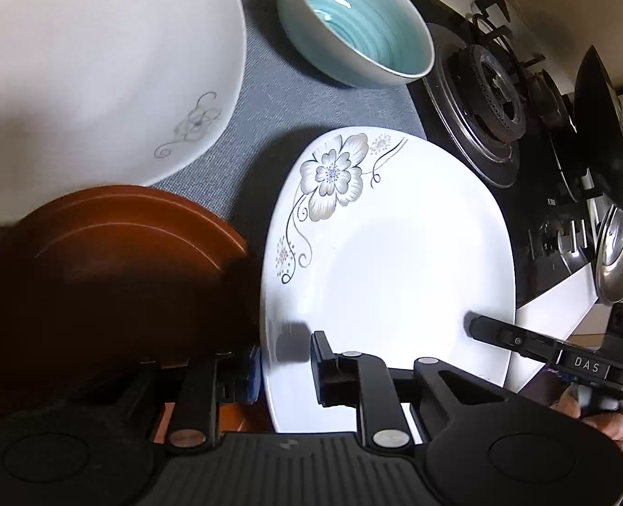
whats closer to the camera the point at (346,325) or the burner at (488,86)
the point at (346,325)
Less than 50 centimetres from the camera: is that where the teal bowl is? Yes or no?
yes
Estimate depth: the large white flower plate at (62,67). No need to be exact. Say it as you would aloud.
eleven centimetres
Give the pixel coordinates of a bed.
not found
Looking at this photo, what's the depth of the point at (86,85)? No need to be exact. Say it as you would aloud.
twelve centimetres
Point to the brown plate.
(99,290)
